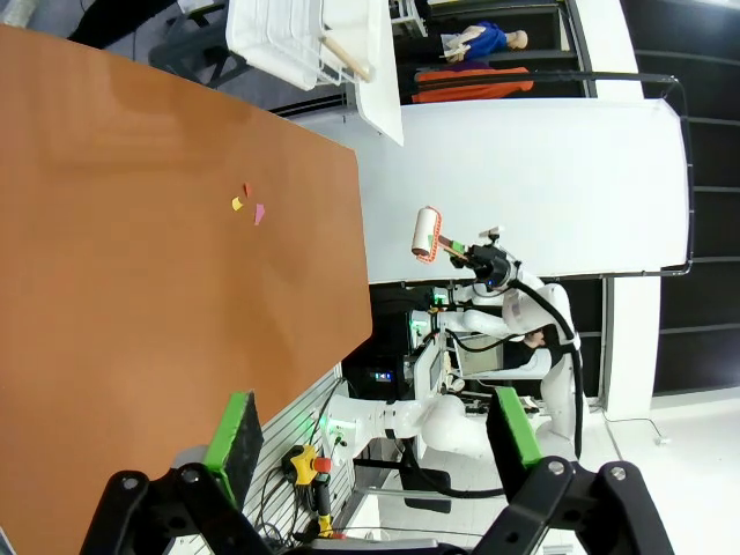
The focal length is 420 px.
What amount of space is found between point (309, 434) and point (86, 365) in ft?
1.911

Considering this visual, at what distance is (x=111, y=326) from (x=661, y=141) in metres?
2.040

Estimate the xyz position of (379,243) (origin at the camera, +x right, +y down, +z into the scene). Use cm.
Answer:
(4.7, -18.8, 194.8)

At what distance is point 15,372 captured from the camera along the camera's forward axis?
0.296 m

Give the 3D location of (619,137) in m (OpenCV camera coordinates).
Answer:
(1.093, -0.643, 1.534)

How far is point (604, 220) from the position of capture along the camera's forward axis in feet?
5.352

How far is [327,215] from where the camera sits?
1.017m

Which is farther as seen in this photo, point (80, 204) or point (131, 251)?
point (131, 251)

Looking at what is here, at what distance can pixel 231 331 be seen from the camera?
2.126 ft

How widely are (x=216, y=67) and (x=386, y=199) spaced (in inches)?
37.97

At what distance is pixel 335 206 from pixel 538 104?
3.753 feet

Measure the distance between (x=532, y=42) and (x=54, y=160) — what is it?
350.5cm

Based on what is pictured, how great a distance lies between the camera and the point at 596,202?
5.340ft

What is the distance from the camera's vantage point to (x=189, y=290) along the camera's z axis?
1.839ft

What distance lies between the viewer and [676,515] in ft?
6.199

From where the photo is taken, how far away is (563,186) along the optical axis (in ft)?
5.426

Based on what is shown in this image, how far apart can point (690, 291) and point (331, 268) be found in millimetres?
3431

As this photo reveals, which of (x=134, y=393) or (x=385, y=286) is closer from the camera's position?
(x=134, y=393)

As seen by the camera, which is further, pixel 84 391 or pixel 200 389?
pixel 200 389

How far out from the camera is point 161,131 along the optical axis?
1.649ft

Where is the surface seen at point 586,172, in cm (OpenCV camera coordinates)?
(94.2, -48.1, 161.0)

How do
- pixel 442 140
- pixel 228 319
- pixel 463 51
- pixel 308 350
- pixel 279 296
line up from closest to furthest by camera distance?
pixel 228 319 → pixel 279 296 → pixel 308 350 → pixel 442 140 → pixel 463 51

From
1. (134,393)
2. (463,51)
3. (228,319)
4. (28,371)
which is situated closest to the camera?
(28,371)
